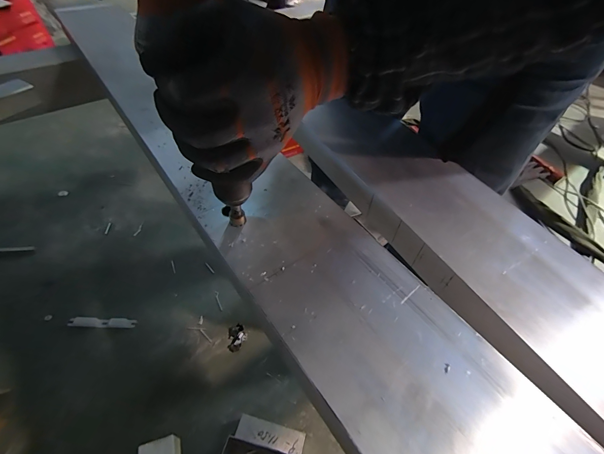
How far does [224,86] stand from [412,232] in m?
0.267

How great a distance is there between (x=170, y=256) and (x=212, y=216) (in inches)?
29.90

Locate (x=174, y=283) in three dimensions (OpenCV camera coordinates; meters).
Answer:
(-0.397, 0.174, 0.978)

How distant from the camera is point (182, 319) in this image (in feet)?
2.979

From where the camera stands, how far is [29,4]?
161.7cm

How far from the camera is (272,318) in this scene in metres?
0.290

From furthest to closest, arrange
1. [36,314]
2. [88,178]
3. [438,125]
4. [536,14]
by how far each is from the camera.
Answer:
[88,178] → [36,314] → [438,125] → [536,14]

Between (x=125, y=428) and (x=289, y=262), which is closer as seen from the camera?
(x=289, y=262)

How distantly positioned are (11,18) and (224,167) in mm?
2159

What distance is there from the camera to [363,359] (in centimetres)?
26.9

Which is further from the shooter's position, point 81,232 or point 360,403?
point 81,232

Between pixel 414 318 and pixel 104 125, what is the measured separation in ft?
5.351

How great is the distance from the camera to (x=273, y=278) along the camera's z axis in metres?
0.316

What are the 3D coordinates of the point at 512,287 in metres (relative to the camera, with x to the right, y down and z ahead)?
(0.219, 0.063, 0.325)

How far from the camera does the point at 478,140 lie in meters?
0.431

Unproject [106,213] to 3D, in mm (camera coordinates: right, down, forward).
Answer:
(-702, -48, 1126)

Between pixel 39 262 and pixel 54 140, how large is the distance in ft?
1.921

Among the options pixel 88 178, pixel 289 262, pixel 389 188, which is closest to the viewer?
pixel 289 262

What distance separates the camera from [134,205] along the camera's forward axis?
114.6 centimetres

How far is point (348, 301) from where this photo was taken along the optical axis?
300 mm

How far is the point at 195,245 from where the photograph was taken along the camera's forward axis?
106.4 cm

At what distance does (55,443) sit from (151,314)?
32.5cm

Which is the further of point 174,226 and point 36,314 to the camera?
point 174,226
